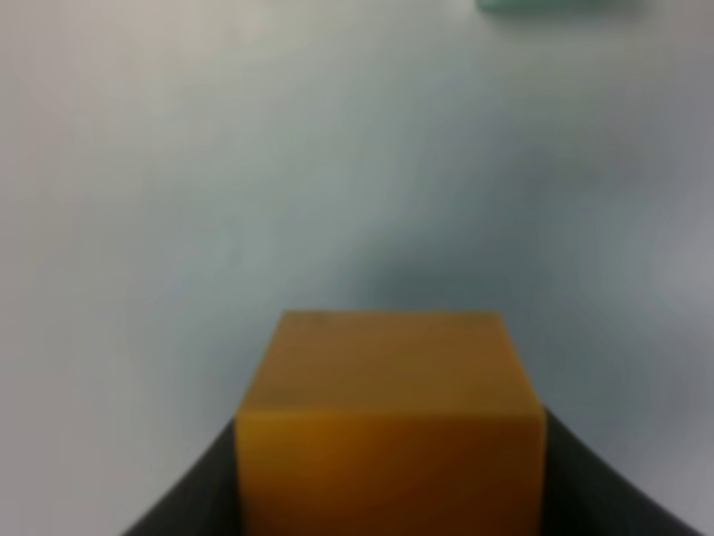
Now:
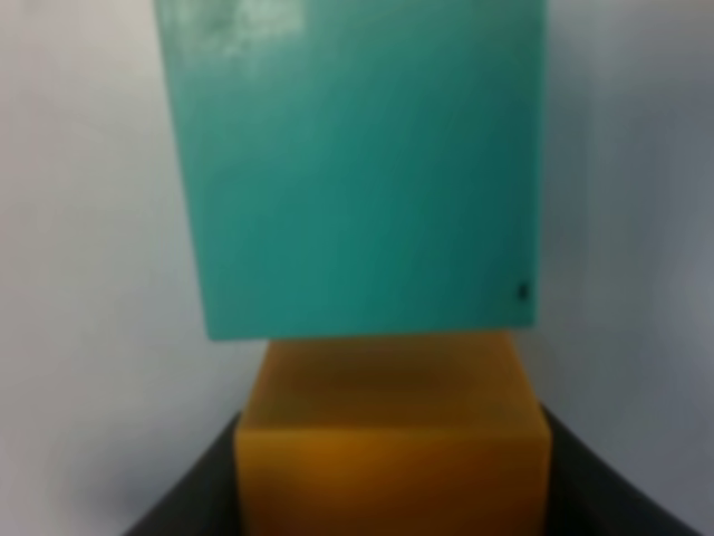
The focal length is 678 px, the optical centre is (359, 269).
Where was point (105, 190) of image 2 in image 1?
out of view
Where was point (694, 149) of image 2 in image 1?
out of view
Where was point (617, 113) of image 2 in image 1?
out of view
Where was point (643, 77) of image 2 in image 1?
out of view
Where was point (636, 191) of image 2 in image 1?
out of view
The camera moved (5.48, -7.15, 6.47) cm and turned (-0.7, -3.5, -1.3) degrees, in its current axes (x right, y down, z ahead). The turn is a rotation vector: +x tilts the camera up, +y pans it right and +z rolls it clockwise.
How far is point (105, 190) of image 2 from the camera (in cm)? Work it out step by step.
Match in image 1: out of view, so can't triangulate
Estimated depth ≈ 11.3 cm
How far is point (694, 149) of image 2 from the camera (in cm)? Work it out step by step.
Match in image 1: out of view, so can't triangulate
Estimated depth ≈ 11.0 cm
